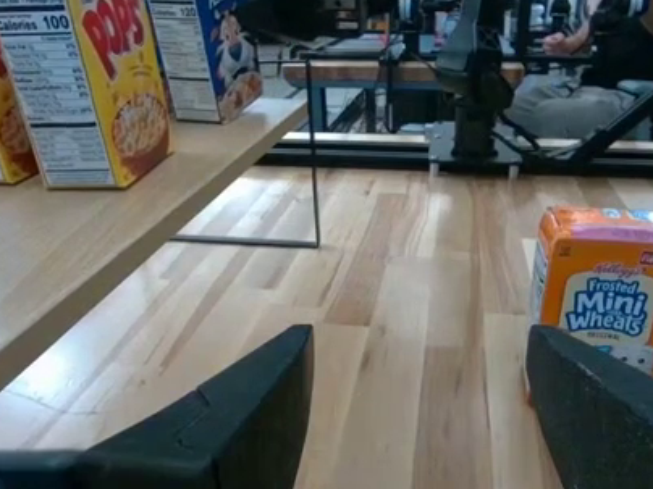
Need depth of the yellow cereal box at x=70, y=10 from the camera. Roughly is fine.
Around 23 centimeters.
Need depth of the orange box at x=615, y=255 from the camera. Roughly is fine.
Around 28 centimeters.
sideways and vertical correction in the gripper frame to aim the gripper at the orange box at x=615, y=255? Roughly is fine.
11 centimeters to the right; 4 centimeters down.
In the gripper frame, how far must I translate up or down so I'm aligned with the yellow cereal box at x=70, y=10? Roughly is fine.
8 centimeters up.
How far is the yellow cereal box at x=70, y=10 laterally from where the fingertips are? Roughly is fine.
15 centimeters to the left.
